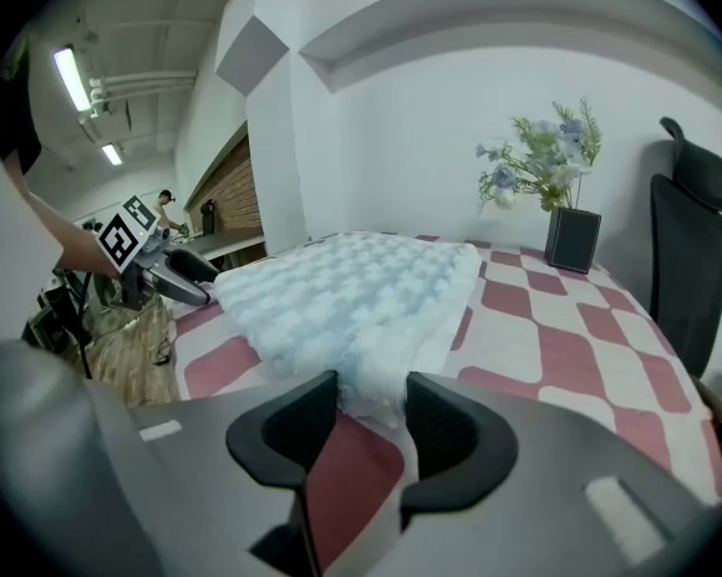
Please tell me the depth of the spot at pixel (509, 270) as seen from the camera.
Around 10.8 in
Is the spot at pixel (223, 373) nearer to the point the photo was taken from than the spot at pixel (224, 168)? (Y/N)
Y
the depth at the spot at pixel (539, 215)?
Around 13.8 in
Which is closer: the spot at pixel (515, 223), the spot at pixel (406, 397)?
The spot at pixel (406, 397)
depth from camera for the spot at pixel (524, 166)
Around 8.4 in
